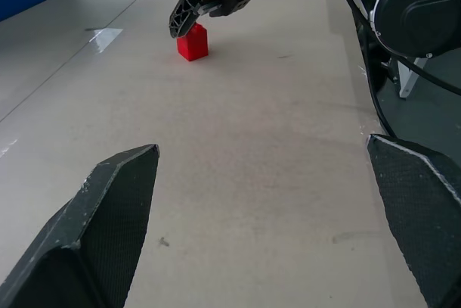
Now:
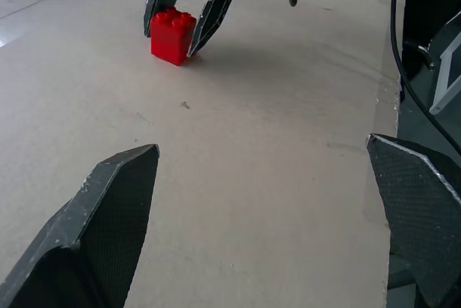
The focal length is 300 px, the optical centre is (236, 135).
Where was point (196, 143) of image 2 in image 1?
[187, 290]
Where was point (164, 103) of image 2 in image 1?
hidden
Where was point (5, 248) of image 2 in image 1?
out of view
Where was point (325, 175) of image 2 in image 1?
[341, 283]
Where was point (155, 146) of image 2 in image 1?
on the gripper
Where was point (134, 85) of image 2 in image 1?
hidden
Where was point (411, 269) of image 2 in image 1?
on the gripper
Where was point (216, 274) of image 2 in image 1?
out of view
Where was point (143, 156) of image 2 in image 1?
on the gripper
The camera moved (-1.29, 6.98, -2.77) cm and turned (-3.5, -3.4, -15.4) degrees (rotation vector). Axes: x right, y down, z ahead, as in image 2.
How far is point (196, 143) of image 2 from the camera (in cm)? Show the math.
Same point in image 1: (187, 290)
Lens distortion: small
Without the rotation = (187, 290) rotated by (3.5, 3.4, 15.4) degrees = (171, 251)
Parallax in y = 251 - 143 = 108 px
Pixels from centre = 251 - 135 = 116 px
Depth = (focal length * move down - pixels from centre * move ahead) / parallax = (300 * 6.98 - 116 * (-2.77)) / 108 = (2094 - (-321.32)) / 108 = 2415.32 / 108 = 22.4 cm
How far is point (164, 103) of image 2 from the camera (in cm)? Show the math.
Same point in image 1: hidden, so can't triangulate
Estimated depth ~ 24.4 cm
